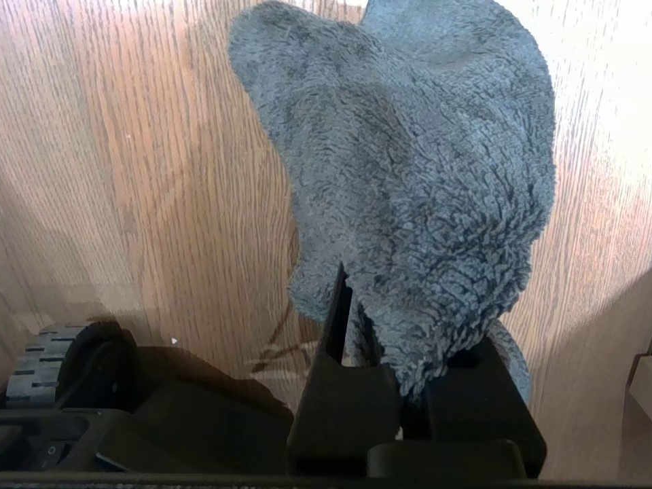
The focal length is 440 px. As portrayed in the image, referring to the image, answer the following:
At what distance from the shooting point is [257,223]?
48.0 centimetres

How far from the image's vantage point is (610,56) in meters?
0.39

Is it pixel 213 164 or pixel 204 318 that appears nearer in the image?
pixel 213 164

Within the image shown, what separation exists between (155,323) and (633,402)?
631mm

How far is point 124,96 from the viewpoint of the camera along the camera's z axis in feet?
1.42

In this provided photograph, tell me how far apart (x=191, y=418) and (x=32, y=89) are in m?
0.36

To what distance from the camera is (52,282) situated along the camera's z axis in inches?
20.70

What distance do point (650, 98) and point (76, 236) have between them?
0.61 meters

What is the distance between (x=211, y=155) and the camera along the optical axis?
1.483ft

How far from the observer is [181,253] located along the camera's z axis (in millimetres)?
500

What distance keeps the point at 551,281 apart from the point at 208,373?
1.429 feet

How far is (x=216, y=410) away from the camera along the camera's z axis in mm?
500

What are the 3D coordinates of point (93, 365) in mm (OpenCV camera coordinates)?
(-246, 128, 476)

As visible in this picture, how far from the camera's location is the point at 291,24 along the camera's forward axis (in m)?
0.14

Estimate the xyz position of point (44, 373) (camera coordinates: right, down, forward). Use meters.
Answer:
(-0.271, 0.124, 0.434)

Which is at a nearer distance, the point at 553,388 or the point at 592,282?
the point at 592,282

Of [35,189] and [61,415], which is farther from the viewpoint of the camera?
[35,189]
